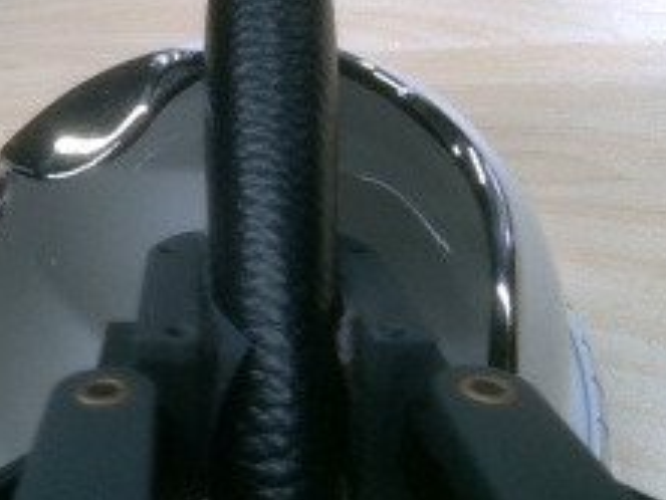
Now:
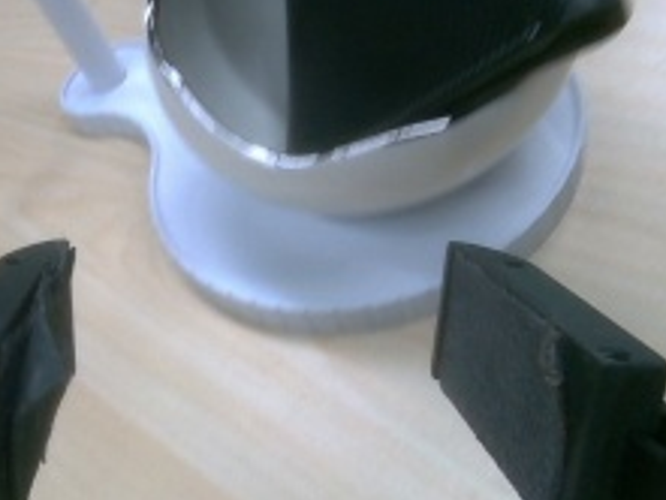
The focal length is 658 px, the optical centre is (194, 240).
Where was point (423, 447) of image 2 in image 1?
out of view
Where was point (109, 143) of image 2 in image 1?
hidden
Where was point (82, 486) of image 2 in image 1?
out of view
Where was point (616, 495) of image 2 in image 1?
on the gripper
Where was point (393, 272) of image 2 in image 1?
out of view
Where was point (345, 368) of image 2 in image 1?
out of view
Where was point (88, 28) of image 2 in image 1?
out of view
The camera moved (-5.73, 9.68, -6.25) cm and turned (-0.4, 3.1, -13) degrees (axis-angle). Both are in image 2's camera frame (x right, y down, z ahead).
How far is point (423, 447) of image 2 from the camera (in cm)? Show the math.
Same point in image 1: out of view, so can't triangulate
Estimated depth ≈ 19.5 cm
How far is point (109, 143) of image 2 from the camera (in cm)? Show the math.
Same point in image 1: hidden, so can't triangulate
Estimated depth ≈ 33.8 cm
